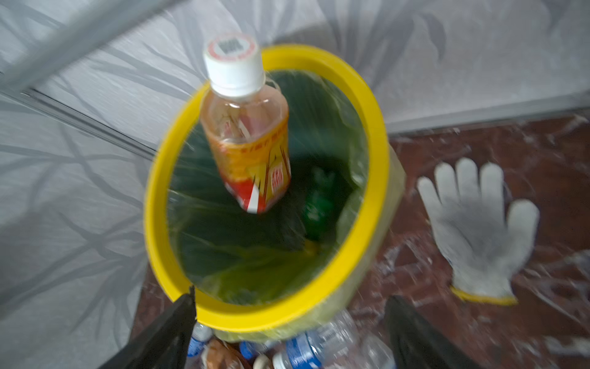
1. If a box is put right beside the white cap located at (232, 55) on its left-hand side in the picture, is it horizontally closer to the glove located at (484, 245) than the white cap located at (232, 55) is?
1) yes 2) no
2)
2. If this photo were rotated a full 360 degrees, would the glove located at (484, 245) end up to the right or left of the white cap located at (232, 55)?
1) right 2) left
1)
3. If the white cap located at (232, 55) were put where the glove located at (484, 245) is and the glove located at (484, 245) where the white cap located at (232, 55) is, would the glove located at (484, 245) be moving away from the camera?
1) no 2) yes
1)
